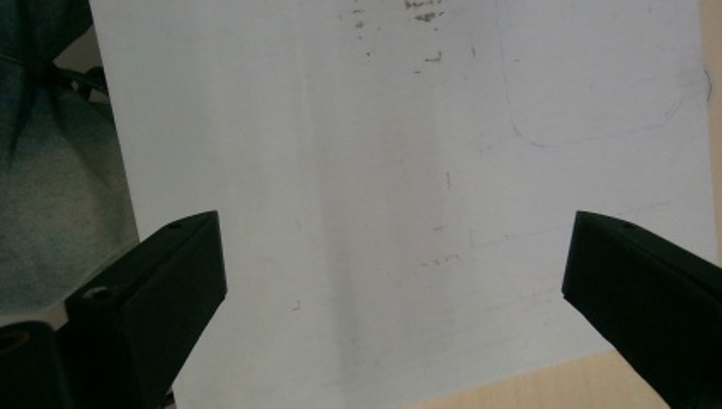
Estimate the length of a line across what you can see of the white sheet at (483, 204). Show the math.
True span ≈ 50.5 cm
Opposite edges: (133, 204), (712, 204)
Span in pixels = 712 − 133 = 579 px
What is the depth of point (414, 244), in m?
0.30
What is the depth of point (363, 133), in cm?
28.8
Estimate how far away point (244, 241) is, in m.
0.28
